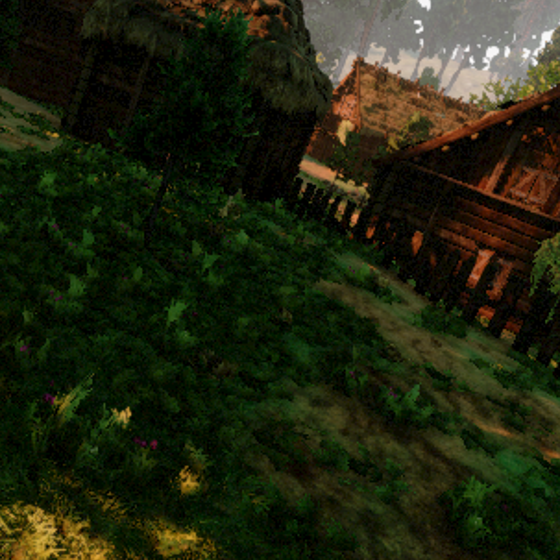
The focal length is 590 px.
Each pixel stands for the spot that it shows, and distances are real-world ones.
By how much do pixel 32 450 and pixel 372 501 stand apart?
2.88 m

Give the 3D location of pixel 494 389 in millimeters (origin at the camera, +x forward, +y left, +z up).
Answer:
(9155, -2978, -1516)

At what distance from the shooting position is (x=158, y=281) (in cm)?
777

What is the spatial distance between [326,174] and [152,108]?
2675cm

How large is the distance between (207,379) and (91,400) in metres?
1.38

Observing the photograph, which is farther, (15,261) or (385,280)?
(385,280)

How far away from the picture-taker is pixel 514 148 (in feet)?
63.1

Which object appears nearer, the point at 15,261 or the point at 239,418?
the point at 239,418

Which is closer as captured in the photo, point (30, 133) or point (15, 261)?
point (15, 261)

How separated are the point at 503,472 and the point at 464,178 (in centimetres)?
1441

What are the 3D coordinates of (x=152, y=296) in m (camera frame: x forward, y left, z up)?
(7.18, 1.60, -0.19)

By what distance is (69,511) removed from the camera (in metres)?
3.61

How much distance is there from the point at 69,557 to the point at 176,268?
17.6 ft

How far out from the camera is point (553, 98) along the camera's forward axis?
59.7 feet

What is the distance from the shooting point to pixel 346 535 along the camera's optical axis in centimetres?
463

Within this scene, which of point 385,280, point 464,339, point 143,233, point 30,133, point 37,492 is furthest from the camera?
point 30,133

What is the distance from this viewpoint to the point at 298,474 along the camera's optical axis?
5184mm

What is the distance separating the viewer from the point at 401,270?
1428cm

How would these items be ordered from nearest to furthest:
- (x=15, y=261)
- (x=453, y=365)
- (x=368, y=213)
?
(x=15, y=261)
(x=453, y=365)
(x=368, y=213)

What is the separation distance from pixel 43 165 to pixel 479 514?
9.21 meters

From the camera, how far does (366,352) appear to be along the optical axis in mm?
8566

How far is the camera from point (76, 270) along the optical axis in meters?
7.04

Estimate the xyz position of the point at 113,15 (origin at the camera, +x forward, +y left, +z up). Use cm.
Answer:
(1592, 478, 759)
